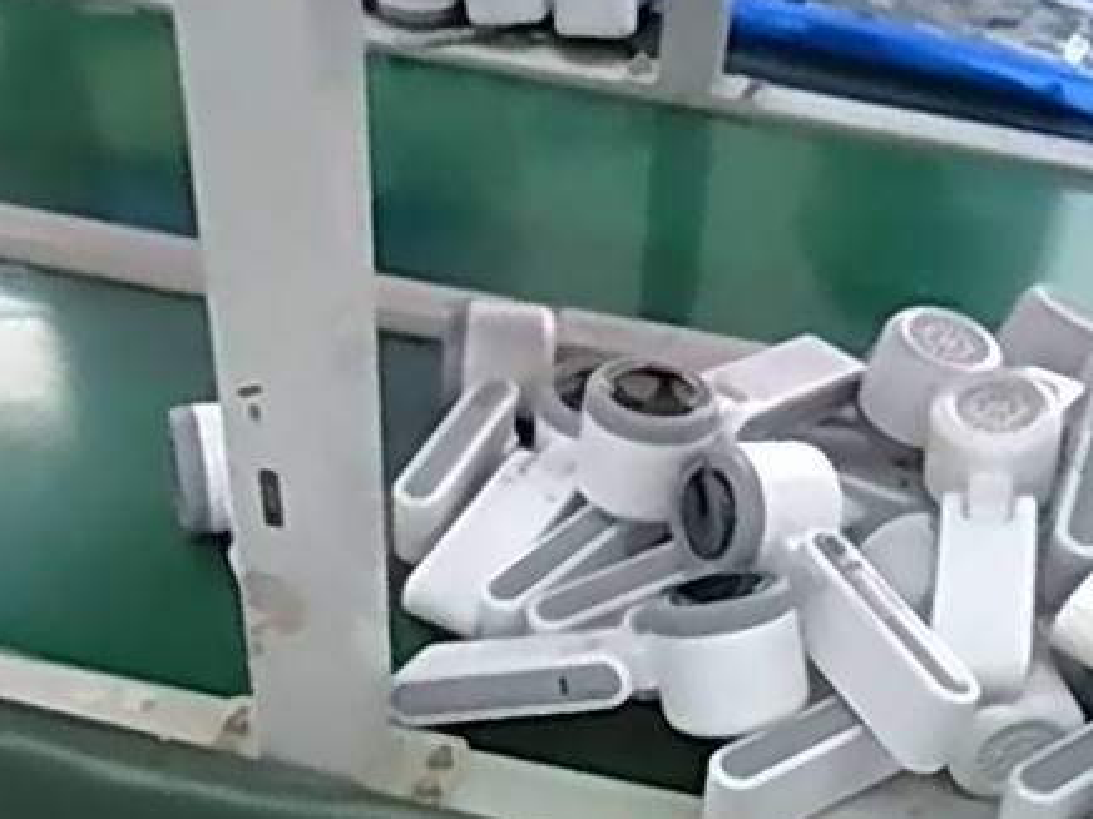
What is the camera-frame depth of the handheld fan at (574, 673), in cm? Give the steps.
Edge pixels: (393, 709), (804, 654)
True span across the line of sight ~ 16.5 cm
Span in the image = sqrt((804 - 393)**2 + (709 - 654)**2) = 415 px
Focal length ~ 1630 px
Depth = focal length * true span / span in the image = 1630 * 16.5 / 415 = 64.8 cm
